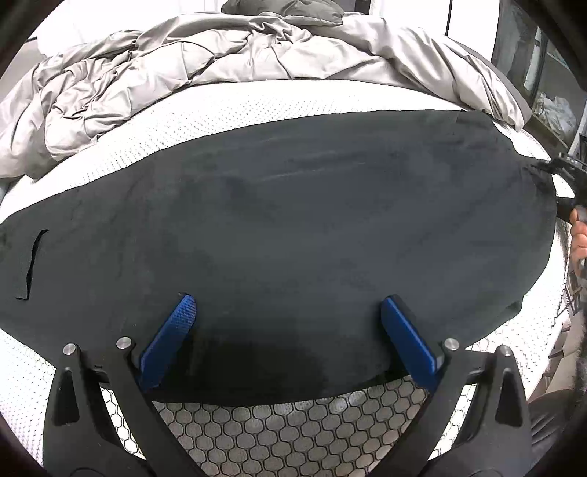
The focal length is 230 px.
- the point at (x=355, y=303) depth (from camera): 0.124m
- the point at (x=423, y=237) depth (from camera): 0.146m
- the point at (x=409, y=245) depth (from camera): 0.143m
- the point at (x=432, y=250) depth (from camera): 0.141m
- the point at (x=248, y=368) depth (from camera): 0.106m
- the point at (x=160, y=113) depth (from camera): 0.358m
